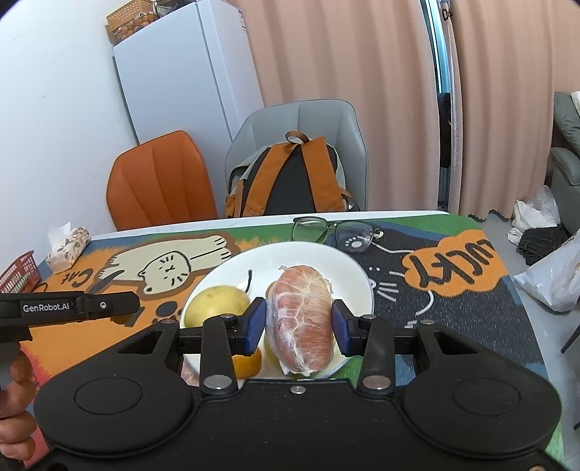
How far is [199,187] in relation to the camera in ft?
3.355

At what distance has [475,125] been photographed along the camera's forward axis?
45.90 inches

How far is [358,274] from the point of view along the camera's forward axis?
28.0cm

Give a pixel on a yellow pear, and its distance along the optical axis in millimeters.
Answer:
(216, 306), 246 millimeters

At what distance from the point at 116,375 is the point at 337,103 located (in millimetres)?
824

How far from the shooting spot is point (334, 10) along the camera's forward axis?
3.288ft

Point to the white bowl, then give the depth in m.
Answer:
(357, 279), 0.277 m

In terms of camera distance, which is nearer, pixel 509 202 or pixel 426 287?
pixel 426 287

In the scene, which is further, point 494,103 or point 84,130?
point 494,103

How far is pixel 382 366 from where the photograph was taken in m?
0.063

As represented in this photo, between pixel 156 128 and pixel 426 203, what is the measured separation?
1.536 metres

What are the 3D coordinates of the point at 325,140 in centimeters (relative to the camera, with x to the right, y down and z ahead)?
(8.1, -28.7, 75.4)

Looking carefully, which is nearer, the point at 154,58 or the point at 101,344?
the point at 101,344

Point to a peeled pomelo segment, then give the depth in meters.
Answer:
(301,319), 0.121 meters

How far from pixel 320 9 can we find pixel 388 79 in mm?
525

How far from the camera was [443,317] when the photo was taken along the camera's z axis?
0.252 meters

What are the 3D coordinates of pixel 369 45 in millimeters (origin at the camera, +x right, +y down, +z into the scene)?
(369, -992, 1089)

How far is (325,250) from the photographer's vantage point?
1.064ft

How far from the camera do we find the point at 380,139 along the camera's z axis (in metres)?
1.374

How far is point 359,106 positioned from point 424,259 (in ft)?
4.011
